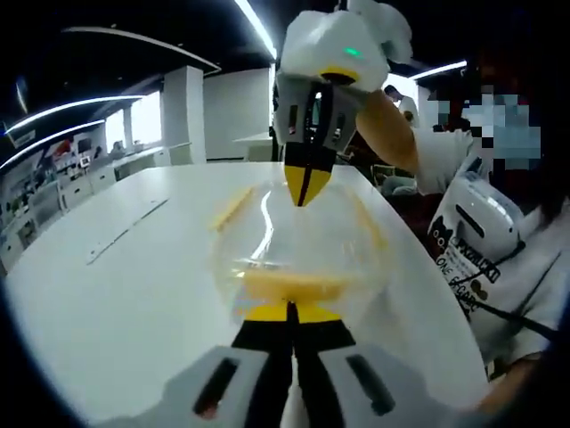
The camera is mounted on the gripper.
Prompt: How far into the scene is the spot at pixel (153, 234), counting from the camera?
Response: The camera sees the spot at pixel (153, 234) at a depth of 0.286 metres.

Prompt: how far away is the box at (294, 246) from the spot at pixel (271, 219)
Response: The estimated distance from the box at (294, 246) to the spot at pixel (271, 219) is 0.091 metres.

Prompt: Quick one: the box at (294, 246) nearer the lens than the spot at pixel (355, 290)? Yes or no?
Response: no

Prompt: Hey, which is nearer the camera, the spot at pixel (271, 219) or the spot at pixel (420, 258)?
Response: The spot at pixel (271, 219) and the spot at pixel (420, 258) differ in depth, and the closer of them is the spot at pixel (420, 258).

Prompt: what is distance between the spot at pixel (153, 234) and the spot at pixel (193, 117)
Response: The spot at pixel (153, 234) and the spot at pixel (193, 117) are 4.365 metres apart.

